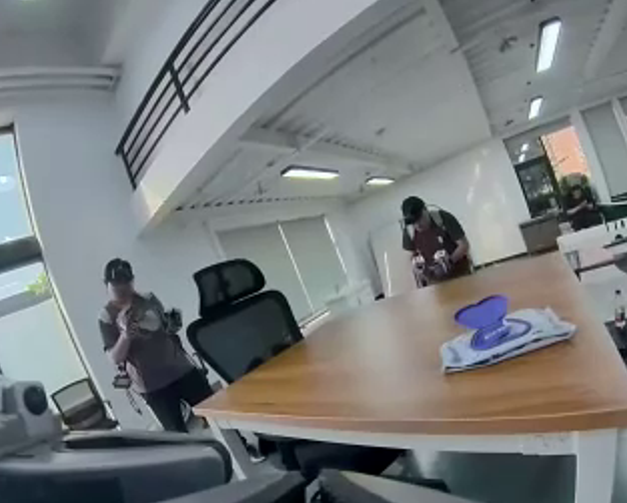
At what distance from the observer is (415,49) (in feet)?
8.776

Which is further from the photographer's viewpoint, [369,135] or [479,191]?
[479,191]

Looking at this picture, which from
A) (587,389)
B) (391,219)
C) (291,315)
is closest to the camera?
(587,389)

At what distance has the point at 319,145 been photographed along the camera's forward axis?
4.175 m

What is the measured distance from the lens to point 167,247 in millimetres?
4108

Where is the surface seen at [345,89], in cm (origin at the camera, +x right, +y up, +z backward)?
(32.7, 169.1, -308.2)

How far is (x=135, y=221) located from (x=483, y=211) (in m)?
6.004

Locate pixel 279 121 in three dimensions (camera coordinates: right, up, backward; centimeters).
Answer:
(-36.0, 142.5, -328.6)

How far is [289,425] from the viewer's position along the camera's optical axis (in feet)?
1.874

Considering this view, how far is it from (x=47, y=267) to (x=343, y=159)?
4310 mm

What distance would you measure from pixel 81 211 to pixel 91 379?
2.115 meters

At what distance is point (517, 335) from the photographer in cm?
44.5

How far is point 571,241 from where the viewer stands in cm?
312.7

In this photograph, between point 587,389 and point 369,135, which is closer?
point 587,389

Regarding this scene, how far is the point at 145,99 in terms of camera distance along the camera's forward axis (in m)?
3.373

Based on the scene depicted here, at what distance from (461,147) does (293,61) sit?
484.5 centimetres

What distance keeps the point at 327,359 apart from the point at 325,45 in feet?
6.764

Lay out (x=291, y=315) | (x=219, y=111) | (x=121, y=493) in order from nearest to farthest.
(x=121, y=493) → (x=291, y=315) → (x=219, y=111)

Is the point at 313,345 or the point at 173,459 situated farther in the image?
the point at 313,345

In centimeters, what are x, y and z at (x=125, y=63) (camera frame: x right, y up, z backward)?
(-261.5, 282.6, -376.6)

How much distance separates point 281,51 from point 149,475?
2.576m

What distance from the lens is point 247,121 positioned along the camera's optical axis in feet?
8.406

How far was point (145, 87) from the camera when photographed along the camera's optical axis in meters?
3.473
